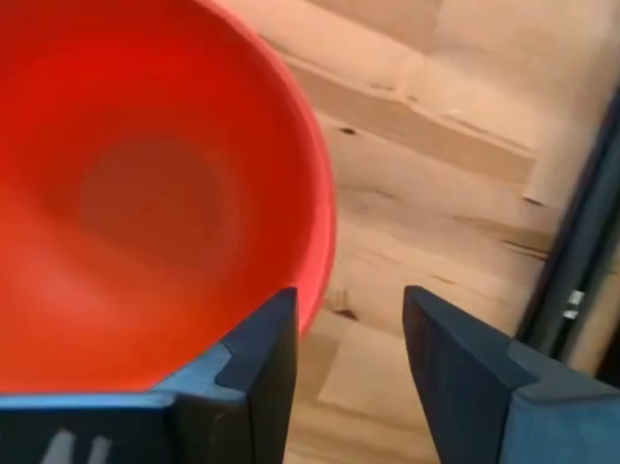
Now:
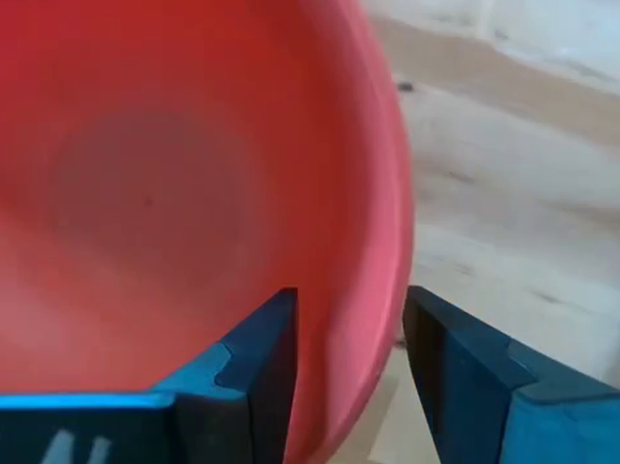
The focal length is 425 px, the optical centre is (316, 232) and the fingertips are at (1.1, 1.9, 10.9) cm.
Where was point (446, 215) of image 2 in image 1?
[377, 221]
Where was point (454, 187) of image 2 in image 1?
[382, 202]
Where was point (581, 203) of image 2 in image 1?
[466, 214]
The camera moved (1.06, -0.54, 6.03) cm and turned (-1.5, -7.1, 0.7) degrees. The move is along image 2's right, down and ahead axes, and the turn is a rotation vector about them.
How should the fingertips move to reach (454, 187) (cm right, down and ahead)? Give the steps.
Match in image 1: (382, 202)
Lens distortion: small
With the camera's turn undone = (382, 202) rotated by (1.5, 7.1, -0.7) degrees = (437, 189)
Parallax in x = 437 - 454 = -17 px
Pixels from centre = 437 - 316 = 121 px
Depth = (focal length × move right - pixels from centre × move ahead) / parallax = (425 × 1.06 - 121 × 6.03) / (-17) = (450.5 - 729.63) / (-17) = -279.13 / (-17) = 16.4 cm
Right of the camera = (x - centre x) × depth / focal length = (454 - 316) × 16.4 / 425 = 5.3 cm
Down from the camera = (y - centre y) × depth / focal length = (187 - 232) × 16.4 / 425 = -1.7 cm
From the fingertips = (right, down, depth) - fingertips = (5.3, -1.7, 16.4) - (1.1, 1.9, 10.9) = (4.2, -3.6, 5.5) cm
Between the fingers? no
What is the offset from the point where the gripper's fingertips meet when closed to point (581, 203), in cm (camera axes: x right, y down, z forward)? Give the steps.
Match in image 1: (466, 214)
Lens distortion: small
With the camera's turn undone = (466, 214) rotated by (1.5, 7.1, -0.7) degrees = (528, 199)
Parallax in x = 528 - 581 = -53 px
Pixels from centre = 528 - 316 = 212 px
Depth = (focal length × move right - pixels from centre × move ahead) / parallax = (425 × 1.06 - 212 × 6.03) / (-53) = (450.5 - 1278.36) / (-53) = -827.86 / (-53) = 15.6 cm
Right of the camera = (x - centre x) × depth / focal length = (581 - 316) × 15.6 / 425 = 9.7 cm
Down from the camera = (y - centre y) × depth / focal length = (203 - 232) × 15.6 / 425 = -1.1 cm
From the fingertips = (right, down, depth) - fingertips = (9.7, -1.1, 15.6) - (1.1, 1.9, 10.9) = (8.6, -3.0, 4.7) cm
Between the fingers? no
